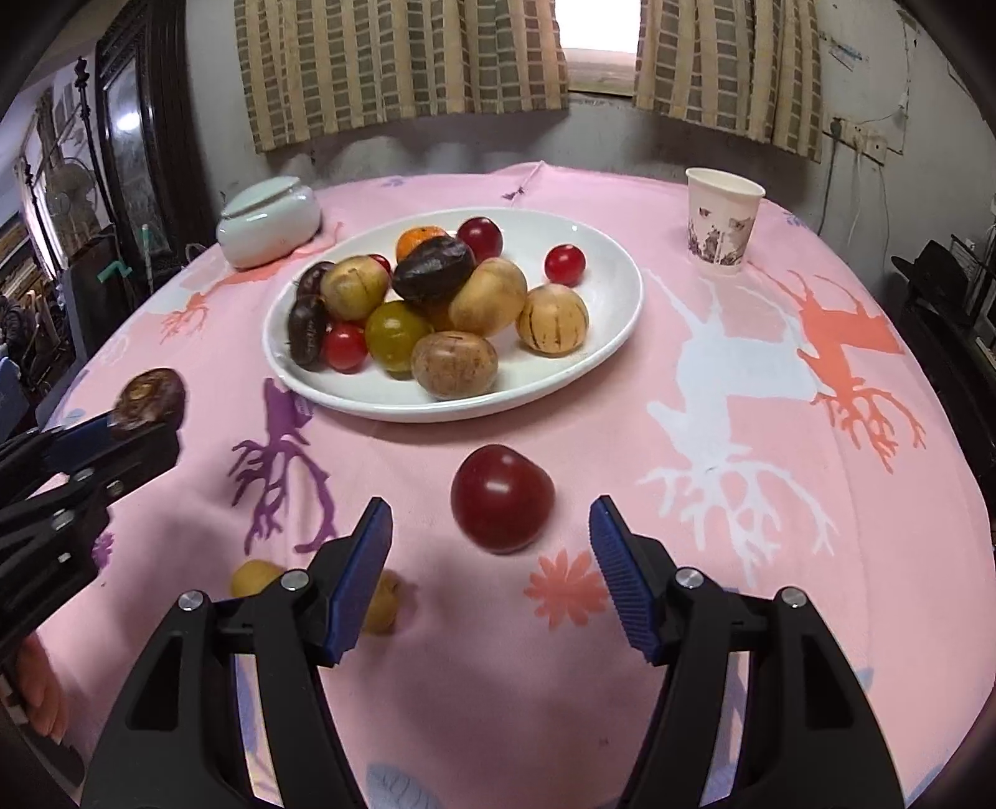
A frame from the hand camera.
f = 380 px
Question: Dragging a cursor across the photo from the right edge to the left edge, which would it pass first, the red plum or the paper cup?
A) the paper cup
B) the red plum
Answer: A

Question: With a depth crop keeping only points closer than some threshold, which of the red plum or the paper cup could be kept while the other is removed?
A) the paper cup
B) the red plum
Answer: B

Question: If the robot collected items in top-down order as shown in the photo, which of the red plum or the paper cup would be collected earlier?
A) the red plum
B) the paper cup
Answer: B

Question: If paint floods the photo upward from the bottom, does the paper cup stay clear of it longer than the red plum?
A) yes
B) no
Answer: A

Question: Which way, right or left in the camera's view, would the paper cup move if kicked on the side turned toward the red plum?
A) right
B) left
Answer: A

